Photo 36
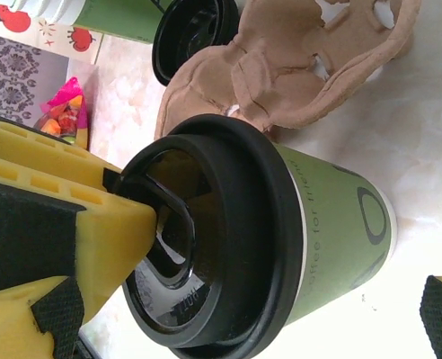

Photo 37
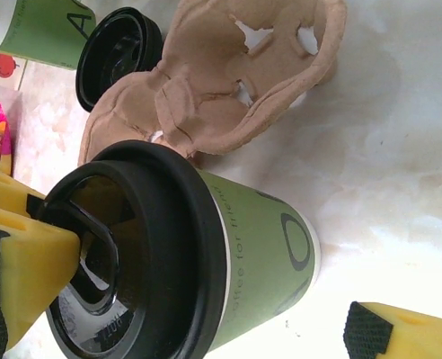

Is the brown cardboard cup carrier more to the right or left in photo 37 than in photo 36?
left
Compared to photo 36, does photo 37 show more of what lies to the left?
no
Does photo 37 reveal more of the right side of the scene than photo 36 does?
yes
